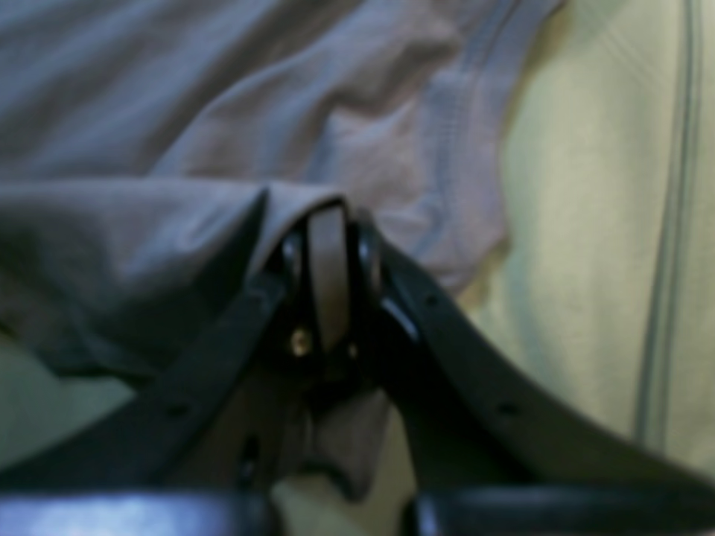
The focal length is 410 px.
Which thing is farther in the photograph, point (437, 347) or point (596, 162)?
point (596, 162)

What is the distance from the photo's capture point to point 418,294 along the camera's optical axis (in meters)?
0.085

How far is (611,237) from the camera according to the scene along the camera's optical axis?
7.96 inches

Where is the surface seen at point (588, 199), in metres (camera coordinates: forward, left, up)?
(0.207, -0.115, 0.034)

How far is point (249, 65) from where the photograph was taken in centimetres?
20.0

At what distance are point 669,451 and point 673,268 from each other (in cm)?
8.3

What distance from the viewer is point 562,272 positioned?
0.199 meters

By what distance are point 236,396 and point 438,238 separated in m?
0.131

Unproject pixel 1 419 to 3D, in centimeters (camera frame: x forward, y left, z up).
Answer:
(18.5, 16.8, -7.1)

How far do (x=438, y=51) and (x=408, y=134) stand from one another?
47 mm

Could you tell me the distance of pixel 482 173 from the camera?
19.3 centimetres

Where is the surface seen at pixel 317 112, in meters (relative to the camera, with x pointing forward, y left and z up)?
(0.192, 0.019, 0.073)

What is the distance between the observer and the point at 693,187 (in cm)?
20.7

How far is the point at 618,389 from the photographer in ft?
0.607

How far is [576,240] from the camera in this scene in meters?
0.203

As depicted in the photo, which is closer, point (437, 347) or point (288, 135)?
point (437, 347)

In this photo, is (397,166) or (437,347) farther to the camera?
(397,166)

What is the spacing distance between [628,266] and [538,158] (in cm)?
6.8

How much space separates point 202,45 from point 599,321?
23.2 cm

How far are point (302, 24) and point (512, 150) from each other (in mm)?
125

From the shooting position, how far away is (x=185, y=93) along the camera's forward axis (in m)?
0.192
